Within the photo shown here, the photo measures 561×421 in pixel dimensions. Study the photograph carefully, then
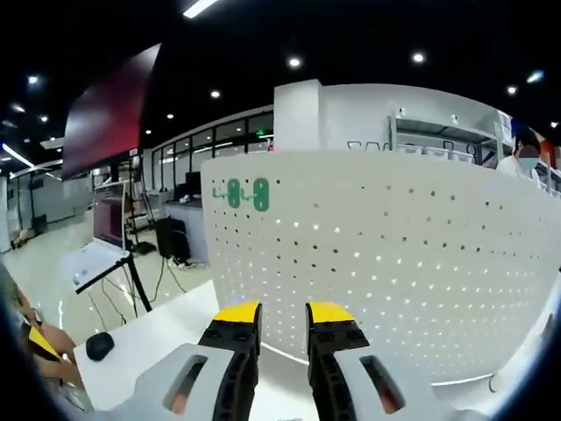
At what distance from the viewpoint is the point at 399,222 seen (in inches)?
6.56

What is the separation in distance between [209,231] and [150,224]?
432.6 centimetres

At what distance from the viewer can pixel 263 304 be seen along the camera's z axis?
0.294 m

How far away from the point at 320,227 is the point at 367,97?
279.7 centimetres

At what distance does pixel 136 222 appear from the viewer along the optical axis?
3204mm

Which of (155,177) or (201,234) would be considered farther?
(155,177)

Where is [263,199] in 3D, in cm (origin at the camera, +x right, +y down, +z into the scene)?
(-2.7, -2.3, 24.7)

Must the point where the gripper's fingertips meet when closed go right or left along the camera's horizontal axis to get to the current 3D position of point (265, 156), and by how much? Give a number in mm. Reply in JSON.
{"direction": "left", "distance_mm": 35}

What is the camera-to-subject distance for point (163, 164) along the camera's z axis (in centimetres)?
497.2

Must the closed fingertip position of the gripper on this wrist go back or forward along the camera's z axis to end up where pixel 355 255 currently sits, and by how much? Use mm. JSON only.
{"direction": "forward", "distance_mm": 71}

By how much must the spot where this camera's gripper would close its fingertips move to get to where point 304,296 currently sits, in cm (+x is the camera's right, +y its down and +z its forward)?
(1.9, 5.9, 11.9)

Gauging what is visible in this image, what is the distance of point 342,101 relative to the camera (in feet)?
7.402

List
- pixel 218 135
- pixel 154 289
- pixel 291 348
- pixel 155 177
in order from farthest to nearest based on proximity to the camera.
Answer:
pixel 155 177 > pixel 218 135 > pixel 154 289 > pixel 291 348

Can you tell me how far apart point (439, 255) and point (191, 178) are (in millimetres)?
2926

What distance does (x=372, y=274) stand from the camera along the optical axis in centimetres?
19.1

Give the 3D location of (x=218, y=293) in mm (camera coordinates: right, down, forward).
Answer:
(-140, 165, 360)

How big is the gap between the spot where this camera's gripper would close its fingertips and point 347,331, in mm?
60

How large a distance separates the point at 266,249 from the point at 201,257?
2308 mm

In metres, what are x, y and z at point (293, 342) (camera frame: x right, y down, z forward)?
(0.017, 0.227, 0.280)

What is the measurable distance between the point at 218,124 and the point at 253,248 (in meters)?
4.605

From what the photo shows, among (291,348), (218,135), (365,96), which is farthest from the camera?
(218,135)

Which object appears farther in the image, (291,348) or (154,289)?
(154,289)

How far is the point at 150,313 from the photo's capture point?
36.2cm

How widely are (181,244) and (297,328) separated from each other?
7.922ft

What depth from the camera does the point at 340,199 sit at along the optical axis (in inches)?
7.71

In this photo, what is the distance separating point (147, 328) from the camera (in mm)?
307
